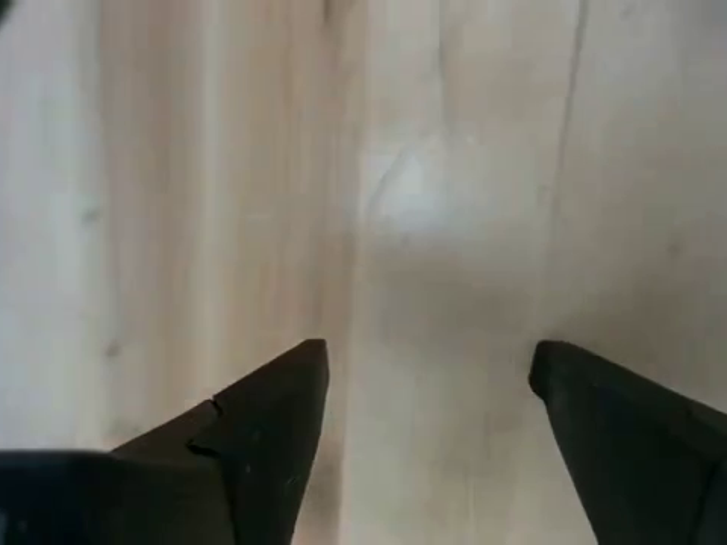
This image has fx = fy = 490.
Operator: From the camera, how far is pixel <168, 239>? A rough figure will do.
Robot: about 14 centimeters
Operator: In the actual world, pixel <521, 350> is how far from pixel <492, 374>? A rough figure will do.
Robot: about 1 centimeter
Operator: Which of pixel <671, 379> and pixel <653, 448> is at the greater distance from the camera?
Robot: pixel <671, 379>
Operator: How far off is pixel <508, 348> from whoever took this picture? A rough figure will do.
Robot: about 11 centimeters
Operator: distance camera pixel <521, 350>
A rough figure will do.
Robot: about 11 centimeters
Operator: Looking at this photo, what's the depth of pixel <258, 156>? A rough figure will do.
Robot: about 13 centimeters
